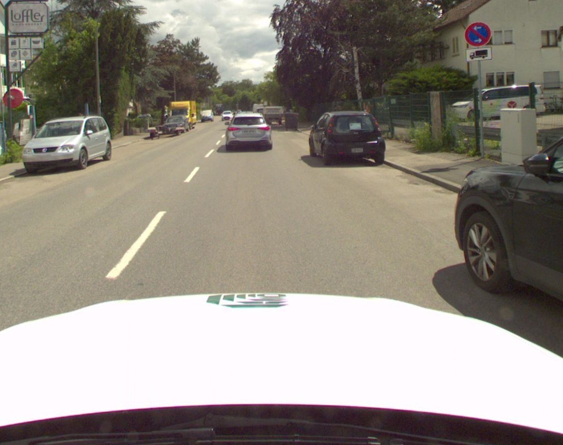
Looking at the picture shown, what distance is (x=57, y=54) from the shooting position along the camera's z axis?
98.0ft

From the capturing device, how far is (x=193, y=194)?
8815 mm

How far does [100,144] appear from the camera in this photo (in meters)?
15.9

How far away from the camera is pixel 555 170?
348cm

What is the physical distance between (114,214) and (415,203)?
4.68 m

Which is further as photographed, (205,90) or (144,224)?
(205,90)

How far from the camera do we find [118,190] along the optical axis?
9.58 metres

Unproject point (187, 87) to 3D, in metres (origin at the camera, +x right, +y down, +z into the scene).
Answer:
(-12.53, -17.37, 61.64)

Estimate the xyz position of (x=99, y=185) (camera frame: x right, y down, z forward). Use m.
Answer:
(-4.01, -0.76, 10.46)

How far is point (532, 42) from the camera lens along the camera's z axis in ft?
105

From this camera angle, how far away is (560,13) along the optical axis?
3168 centimetres

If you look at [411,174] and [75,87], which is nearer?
[411,174]

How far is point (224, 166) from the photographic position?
13195 mm

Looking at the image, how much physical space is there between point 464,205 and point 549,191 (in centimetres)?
114

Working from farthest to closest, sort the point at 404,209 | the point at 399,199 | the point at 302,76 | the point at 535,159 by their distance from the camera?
1. the point at 302,76
2. the point at 399,199
3. the point at 404,209
4. the point at 535,159

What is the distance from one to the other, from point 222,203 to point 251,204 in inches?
18.9

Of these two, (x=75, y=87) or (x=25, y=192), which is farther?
(x=75, y=87)

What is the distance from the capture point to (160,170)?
41.4ft

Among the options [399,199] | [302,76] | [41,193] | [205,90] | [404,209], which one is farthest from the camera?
[205,90]

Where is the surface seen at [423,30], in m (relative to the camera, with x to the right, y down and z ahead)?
(10.91, -14.42, 36.26)

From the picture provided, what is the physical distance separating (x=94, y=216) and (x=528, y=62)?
109 feet

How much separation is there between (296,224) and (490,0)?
31.5m

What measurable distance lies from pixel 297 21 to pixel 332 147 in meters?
32.7
